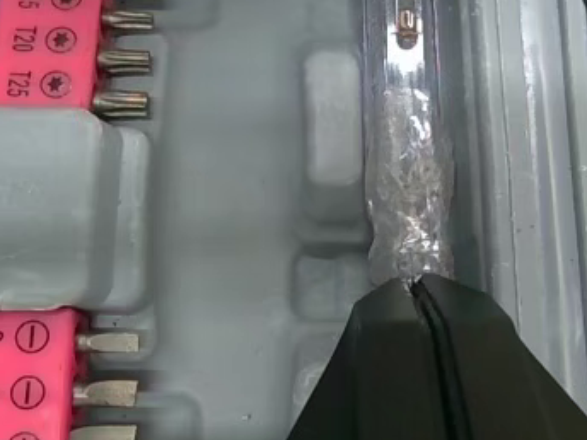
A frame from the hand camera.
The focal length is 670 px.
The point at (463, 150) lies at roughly 10.8 centimetres from the camera.
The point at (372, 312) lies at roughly 8.6 centimetres from the camera.
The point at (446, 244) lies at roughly 10.6 centimetres from the camera.
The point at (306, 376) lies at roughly 10.8 centimetres from the camera.
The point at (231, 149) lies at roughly 11.7 centimetres from the camera.
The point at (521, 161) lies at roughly 10.5 centimetres from the camera.
